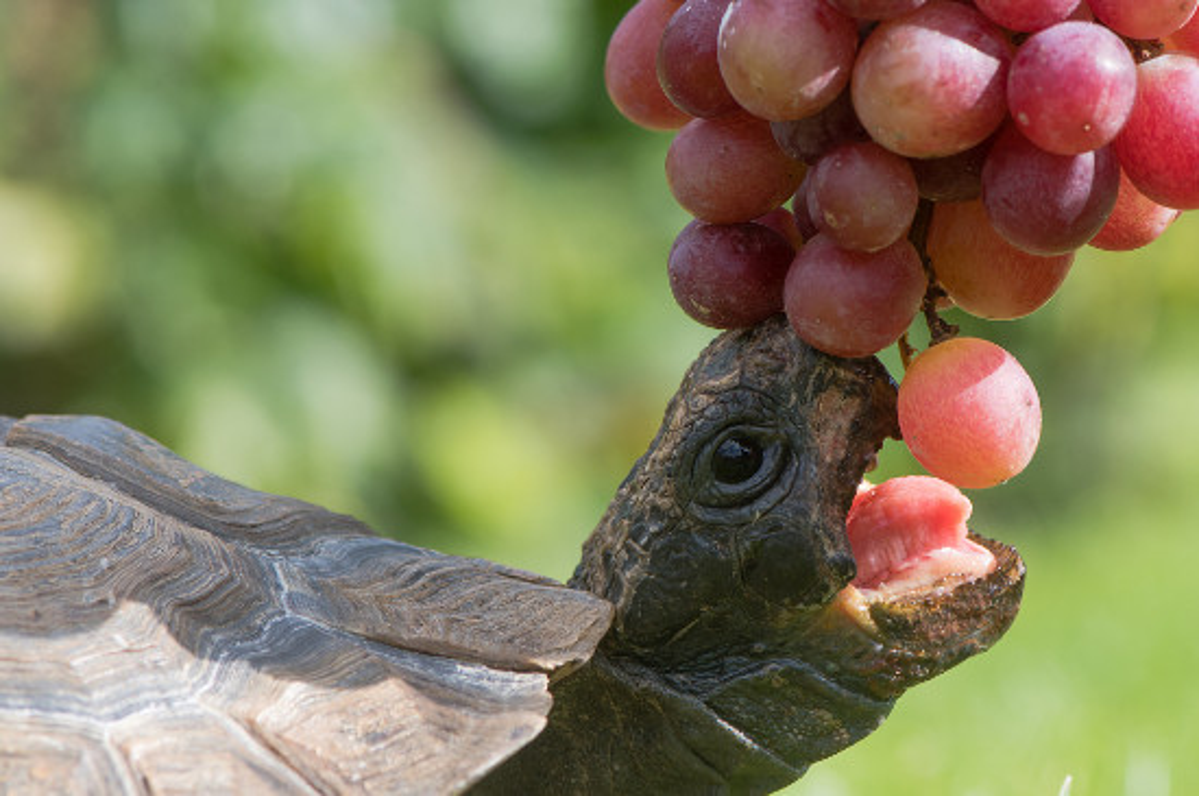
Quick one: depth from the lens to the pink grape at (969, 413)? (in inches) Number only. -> 13.3
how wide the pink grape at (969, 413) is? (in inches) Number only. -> 0.9
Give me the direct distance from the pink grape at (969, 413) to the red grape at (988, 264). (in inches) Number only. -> 0.9
